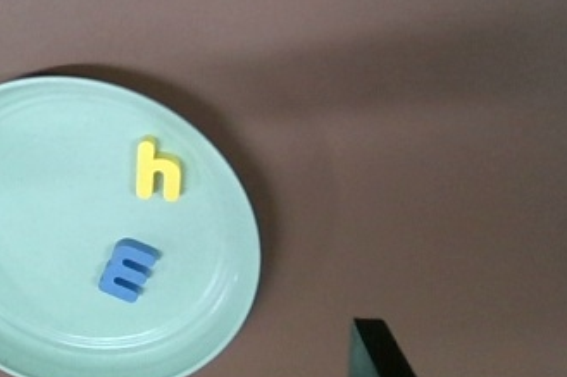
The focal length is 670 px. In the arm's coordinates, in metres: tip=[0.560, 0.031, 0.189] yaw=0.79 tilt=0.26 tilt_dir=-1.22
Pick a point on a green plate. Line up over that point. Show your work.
Green plate: pixel (11, 197)
Where the gripper would land: (216, 101)
Gap right in the picture ≈ -0.118 m
Gap up in the picture ≈ -0.057 m
Picture right, in the arm's axes = (cos(yaw), sin(yaw)) = (cos(0.79), sin(0.79)) = (0.704, 0.710)
Picture up, in the arm's axes = (-sin(yaw), cos(yaw)) = (-0.710, 0.704)
Move = gap right × picture right + gap up × picture up = -0.118 × (0.704, 0.710) + (-0.057) × (-0.710, 0.704) = (-0.043, -0.124) m
New position = tip + move = (0.560, 0.031) + (-0.043, -0.124) = (0.517, -0.093) m
Distance to move = √((-0.043)² + (-0.124)²) = 0.131 m
Lined up before moving (within 0.02 m)? 0.131 ≥ 0.02, so no
